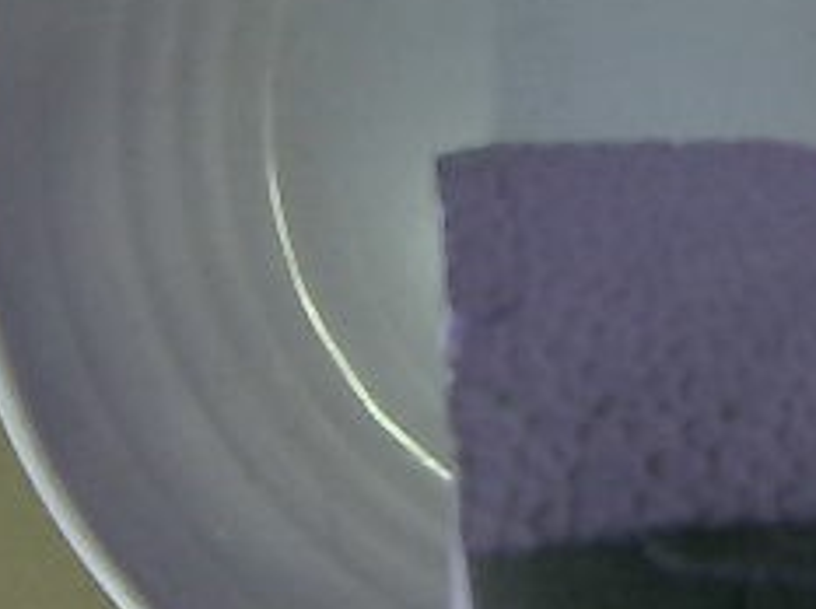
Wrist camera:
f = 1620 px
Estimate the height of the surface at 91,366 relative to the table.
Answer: 2.0 cm
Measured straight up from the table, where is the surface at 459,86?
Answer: 0.0 cm
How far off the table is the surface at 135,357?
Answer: 1.6 cm
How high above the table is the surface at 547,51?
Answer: 0.0 cm
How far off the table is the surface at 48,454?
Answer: 2.7 cm
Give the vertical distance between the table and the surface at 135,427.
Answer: 1.9 cm
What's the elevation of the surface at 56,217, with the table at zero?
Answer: 1.9 cm
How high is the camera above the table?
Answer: 19.1 cm
